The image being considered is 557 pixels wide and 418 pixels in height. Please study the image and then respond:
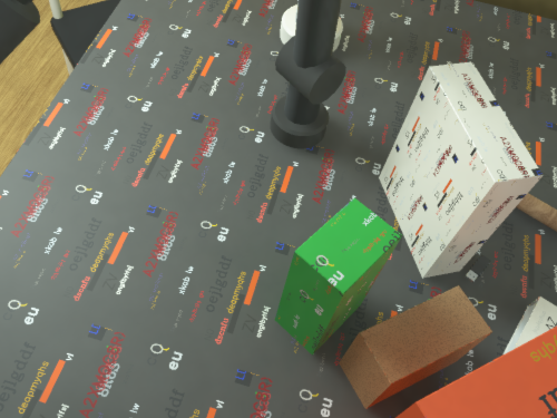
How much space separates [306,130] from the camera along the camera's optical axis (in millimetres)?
777

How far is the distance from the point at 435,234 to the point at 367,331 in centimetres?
17.4

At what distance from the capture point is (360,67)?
3.005 ft

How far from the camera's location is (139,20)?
0.920m

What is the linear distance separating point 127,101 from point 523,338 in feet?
2.043

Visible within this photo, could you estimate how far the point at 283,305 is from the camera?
60.4 centimetres

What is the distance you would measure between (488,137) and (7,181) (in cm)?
59.4

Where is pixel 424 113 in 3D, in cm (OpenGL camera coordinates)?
(16.9, 11.0, -64.3)

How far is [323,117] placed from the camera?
31.29 inches

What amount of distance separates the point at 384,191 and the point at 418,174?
0.102m

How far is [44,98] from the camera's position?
2017mm

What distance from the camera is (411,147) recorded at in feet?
2.245

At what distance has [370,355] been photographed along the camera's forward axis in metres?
0.542

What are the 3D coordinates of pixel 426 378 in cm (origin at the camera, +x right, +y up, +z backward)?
(17.1, -19.6, -63.1)

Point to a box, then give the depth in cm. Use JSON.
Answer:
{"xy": [334, 273], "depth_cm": 50.2}
